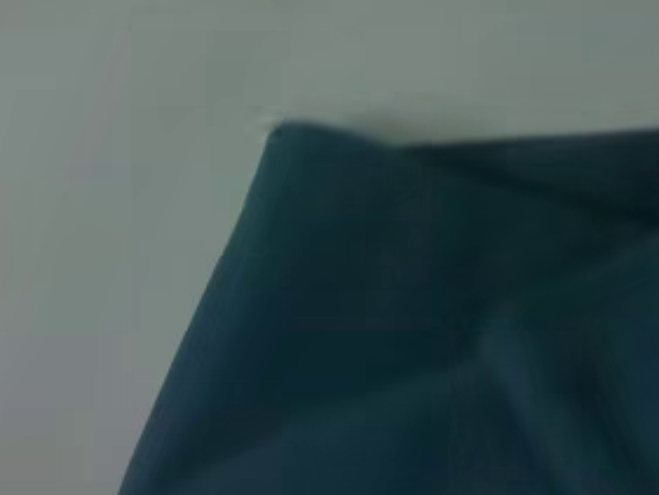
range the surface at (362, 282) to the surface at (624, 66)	8.3 cm
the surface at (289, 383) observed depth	34.8 cm
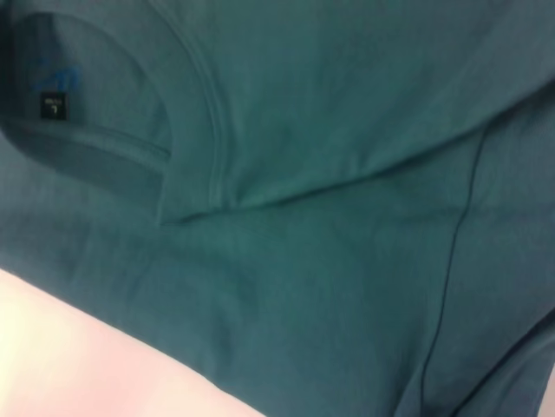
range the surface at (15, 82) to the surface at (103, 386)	16.4 cm
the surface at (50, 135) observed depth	28.0 cm
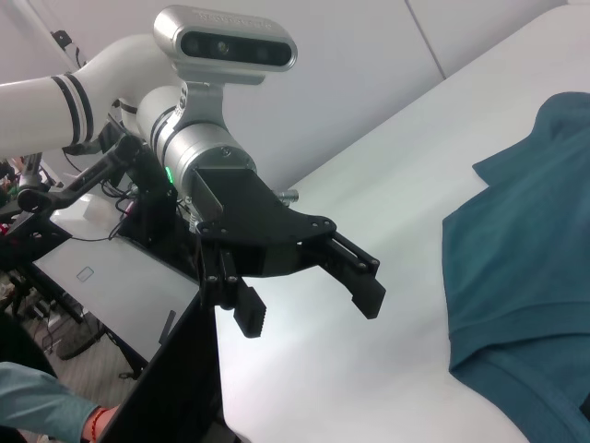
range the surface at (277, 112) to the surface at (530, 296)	53.7 cm
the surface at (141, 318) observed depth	194.7 cm
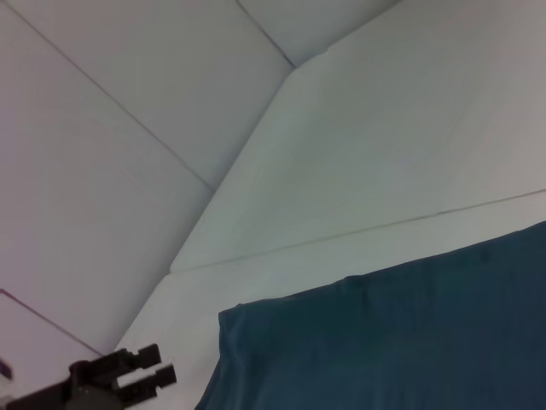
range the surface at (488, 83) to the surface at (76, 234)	68.8 cm
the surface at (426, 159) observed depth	56.8 cm
